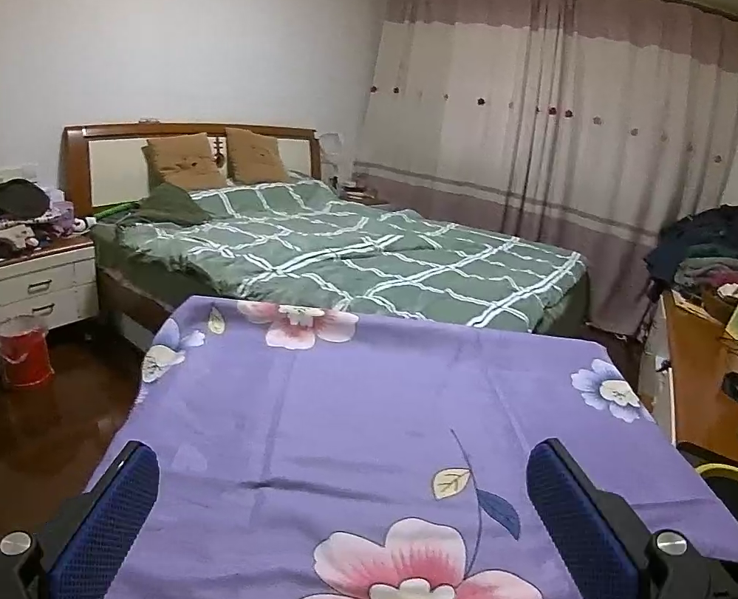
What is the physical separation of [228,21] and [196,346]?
9.181ft

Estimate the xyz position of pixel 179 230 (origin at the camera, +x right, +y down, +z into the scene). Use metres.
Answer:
(-0.818, -0.310, 1.841)

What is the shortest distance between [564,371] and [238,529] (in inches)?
19.45

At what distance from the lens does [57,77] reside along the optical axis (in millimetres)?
1751

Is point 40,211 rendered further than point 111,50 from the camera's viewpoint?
No

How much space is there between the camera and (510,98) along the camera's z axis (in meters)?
3.16

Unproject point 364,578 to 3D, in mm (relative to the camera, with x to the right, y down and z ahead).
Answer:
(0, 192, 273)

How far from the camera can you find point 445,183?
3.58 meters

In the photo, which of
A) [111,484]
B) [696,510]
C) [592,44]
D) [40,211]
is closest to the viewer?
[111,484]

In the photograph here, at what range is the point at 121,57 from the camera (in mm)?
2013

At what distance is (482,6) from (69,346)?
3.76 metres

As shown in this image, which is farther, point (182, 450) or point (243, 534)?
point (182, 450)

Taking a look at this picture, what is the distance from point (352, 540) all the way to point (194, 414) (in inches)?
8.34

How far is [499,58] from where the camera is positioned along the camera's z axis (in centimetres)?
312.5

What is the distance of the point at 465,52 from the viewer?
10.649 feet

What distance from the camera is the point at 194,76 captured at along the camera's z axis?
244.4 cm

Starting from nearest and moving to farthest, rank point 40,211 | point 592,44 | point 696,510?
point 696,510, point 40,211, point 592,44

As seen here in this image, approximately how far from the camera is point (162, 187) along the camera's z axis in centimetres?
210.3

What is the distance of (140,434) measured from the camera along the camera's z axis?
378 mm

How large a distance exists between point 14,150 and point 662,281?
11.864 ft

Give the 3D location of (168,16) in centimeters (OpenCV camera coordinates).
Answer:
(-115.6, -171.5, 213.9)

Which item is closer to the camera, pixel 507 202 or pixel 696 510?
pixel 696 510

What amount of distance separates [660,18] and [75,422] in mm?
4256
